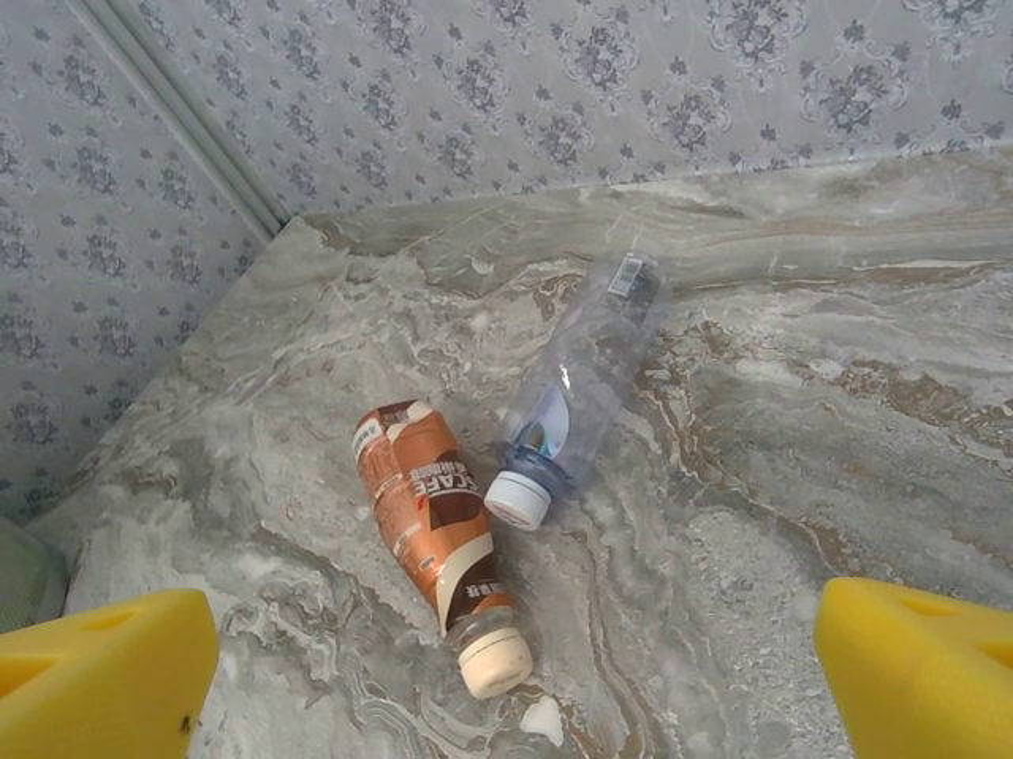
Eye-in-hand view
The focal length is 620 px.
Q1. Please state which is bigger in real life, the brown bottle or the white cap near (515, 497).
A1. the brown bottle

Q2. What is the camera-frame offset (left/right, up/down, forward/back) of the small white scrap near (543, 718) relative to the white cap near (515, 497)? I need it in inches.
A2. right by 0.5 inches, down by 3.7 inches and back by 1.4 inches

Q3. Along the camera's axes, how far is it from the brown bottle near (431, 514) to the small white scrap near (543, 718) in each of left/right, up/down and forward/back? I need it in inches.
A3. right by 2.2 inches, down by 3.4 inches and back by 1.3 inches

